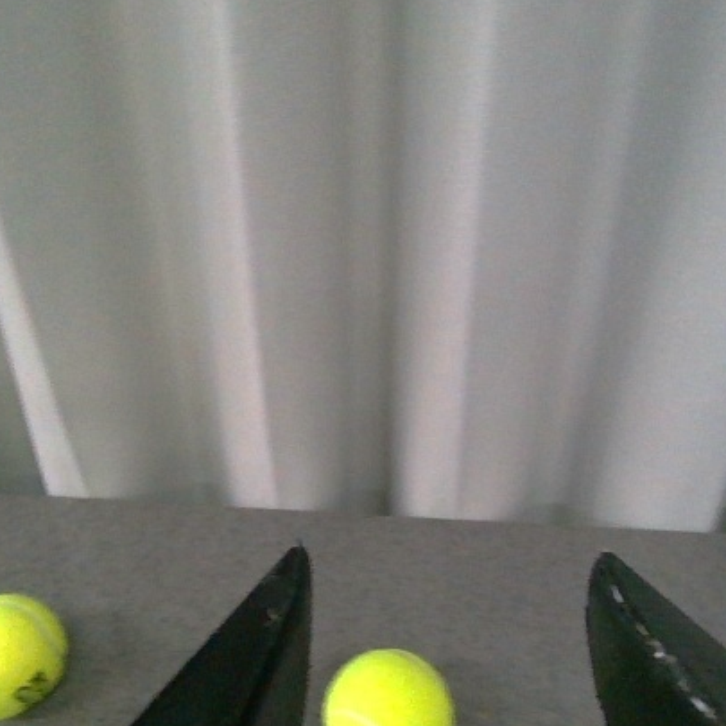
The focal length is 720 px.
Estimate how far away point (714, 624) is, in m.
0.485
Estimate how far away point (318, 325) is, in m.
0.500
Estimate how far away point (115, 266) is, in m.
0.489
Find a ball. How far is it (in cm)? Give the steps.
Position in the image: (389, 717)
Edges: (321, 718), (454, 718)
Span in pixels = 454 - 321 = 133 px
Physical span ≈ 6.9 cm
Distance from the camera = focal length * physical span / span in pixels = 720 * 6.9 / 133 = 37.4 cm
